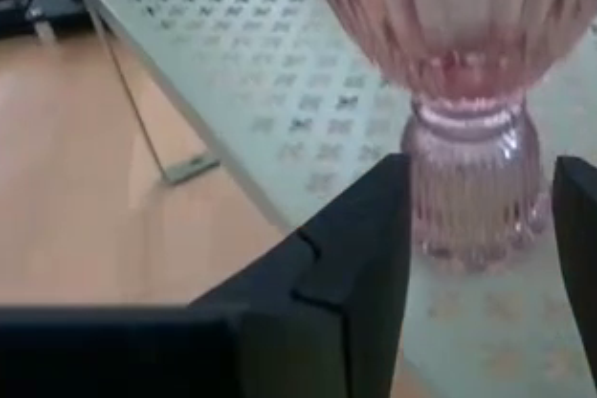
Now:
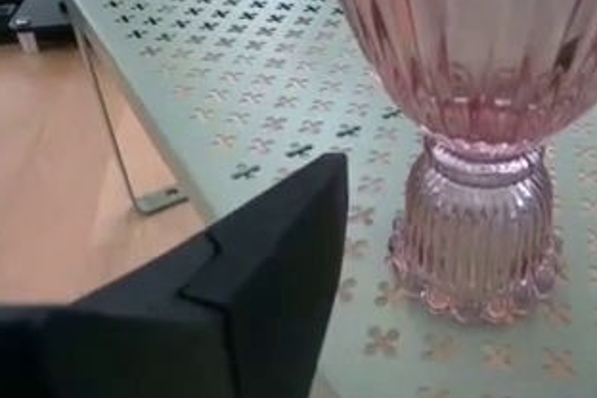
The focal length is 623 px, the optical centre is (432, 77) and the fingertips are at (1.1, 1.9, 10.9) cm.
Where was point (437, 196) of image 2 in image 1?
[429, 154]
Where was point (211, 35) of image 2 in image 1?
[219, 6]
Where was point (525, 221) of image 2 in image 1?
[513, 170]
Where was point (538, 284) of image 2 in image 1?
[532, 226]
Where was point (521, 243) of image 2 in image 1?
[511, 191]
